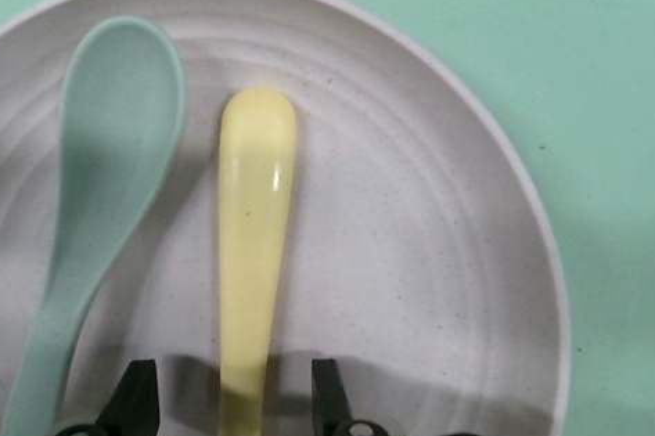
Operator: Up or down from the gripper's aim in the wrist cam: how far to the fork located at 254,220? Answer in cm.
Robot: The end-effector-frame vertical offset from the gripper line to the fork located at 254,220 comes out to 5.3 centimetres up.
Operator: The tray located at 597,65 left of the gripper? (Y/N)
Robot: N
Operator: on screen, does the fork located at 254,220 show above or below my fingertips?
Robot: In the photo, the fork located at 254,220 is above the fingertips.
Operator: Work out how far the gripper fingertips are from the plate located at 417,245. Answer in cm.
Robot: Straight-line range from the fingertips to the plate located at 417,245: 7.1 centimetres.
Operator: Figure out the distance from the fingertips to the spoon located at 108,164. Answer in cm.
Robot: Straight-line range from the fingertips to the spoon located at 108,164: 7.8 centimetres.
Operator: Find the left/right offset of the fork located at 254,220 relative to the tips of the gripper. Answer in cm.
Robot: With respect to the gripper tips, the lateral displacement of the fork located at 254,220 is 0.6 centimetres to the right.
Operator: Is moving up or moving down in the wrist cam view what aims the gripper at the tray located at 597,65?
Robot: To aim directly at the tray located at 597,65, the end effector must shift, in its own camera frame, up.
